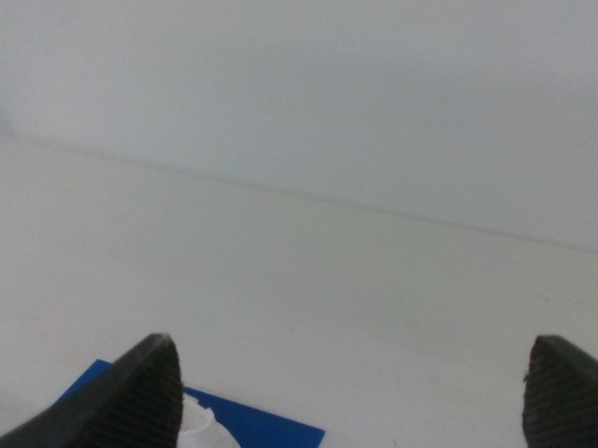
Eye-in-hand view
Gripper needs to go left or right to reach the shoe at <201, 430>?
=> left
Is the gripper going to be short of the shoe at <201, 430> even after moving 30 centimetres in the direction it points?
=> nope
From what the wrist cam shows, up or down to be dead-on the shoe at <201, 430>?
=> down
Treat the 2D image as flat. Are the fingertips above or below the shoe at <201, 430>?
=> above
